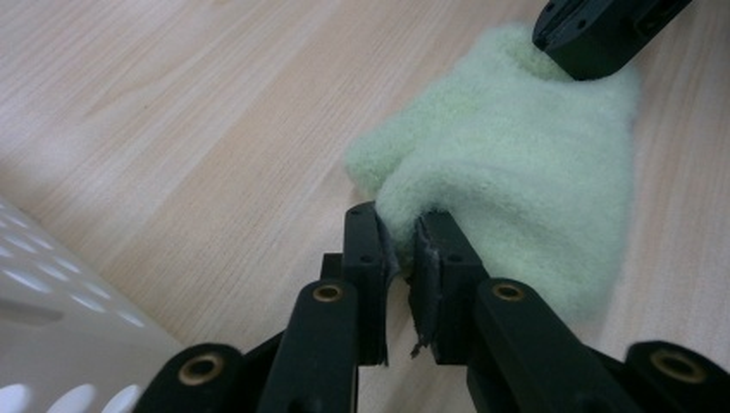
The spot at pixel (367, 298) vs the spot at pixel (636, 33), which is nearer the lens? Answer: The nearer one is the spot at pixel (367, 298).
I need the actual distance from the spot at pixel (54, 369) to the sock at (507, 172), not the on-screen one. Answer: That's roughly 97 millimeters.
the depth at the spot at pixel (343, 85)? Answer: Around 160 millimeters.
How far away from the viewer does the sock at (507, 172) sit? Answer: The sock at (507, 172) sits about 83 millimeters away.
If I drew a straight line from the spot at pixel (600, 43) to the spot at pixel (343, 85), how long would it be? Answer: Estimated: 95 millimeters.
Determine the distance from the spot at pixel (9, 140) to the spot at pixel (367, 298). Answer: Roughly 195 millimeters in a straight line.
